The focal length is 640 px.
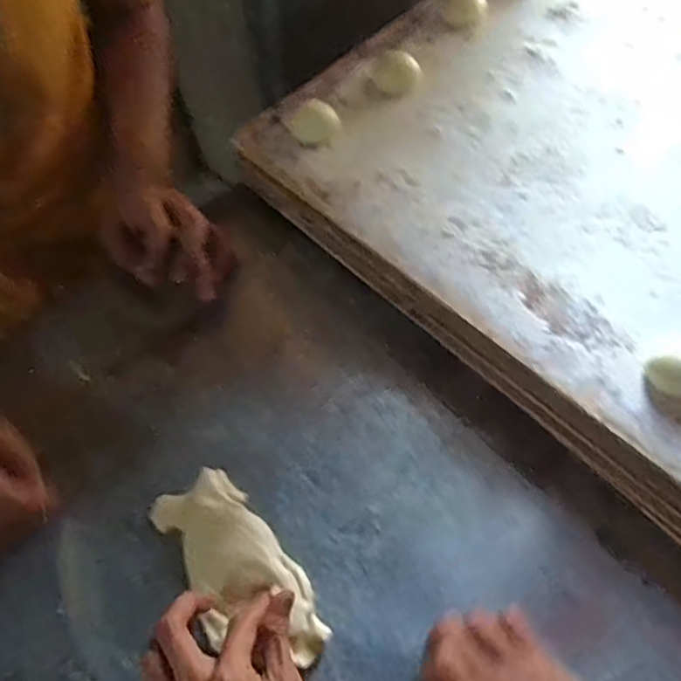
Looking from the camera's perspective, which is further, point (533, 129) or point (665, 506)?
point (533, 129)

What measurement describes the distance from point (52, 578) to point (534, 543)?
0.356 metres

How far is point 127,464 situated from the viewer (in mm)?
525

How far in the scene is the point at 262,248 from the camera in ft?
2.059

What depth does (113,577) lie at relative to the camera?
475mm

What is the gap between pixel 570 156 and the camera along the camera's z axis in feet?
1.907

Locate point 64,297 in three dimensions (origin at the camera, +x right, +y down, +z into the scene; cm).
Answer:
(-32.2, -5.0, 74.7)

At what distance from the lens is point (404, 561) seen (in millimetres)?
467

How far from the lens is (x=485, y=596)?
451 mm

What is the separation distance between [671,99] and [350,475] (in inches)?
18.34

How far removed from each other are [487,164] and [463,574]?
14.02 inches

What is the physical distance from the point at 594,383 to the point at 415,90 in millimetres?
352

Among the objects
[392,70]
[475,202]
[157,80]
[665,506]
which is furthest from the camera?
[157,80]

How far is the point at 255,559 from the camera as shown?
18.10 inches

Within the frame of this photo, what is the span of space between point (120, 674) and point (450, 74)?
1.974ft

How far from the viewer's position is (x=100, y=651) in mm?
450

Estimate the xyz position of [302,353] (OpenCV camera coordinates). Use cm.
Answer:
(-3.3, 1.1, 55.9)

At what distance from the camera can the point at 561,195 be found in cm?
56.0

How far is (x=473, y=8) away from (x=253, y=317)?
417mm

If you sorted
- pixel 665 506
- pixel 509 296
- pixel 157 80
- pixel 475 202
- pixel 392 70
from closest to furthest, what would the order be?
pixel 665 506 → pixel 509 296 → pixel 475 202 → pixel 392 70 → pixel 157 80

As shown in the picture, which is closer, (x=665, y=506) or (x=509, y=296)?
(x=665, y=506)

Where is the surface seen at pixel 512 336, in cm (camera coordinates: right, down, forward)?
(13.1, -0.3, 49.0)

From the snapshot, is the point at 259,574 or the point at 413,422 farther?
the point at 413,422
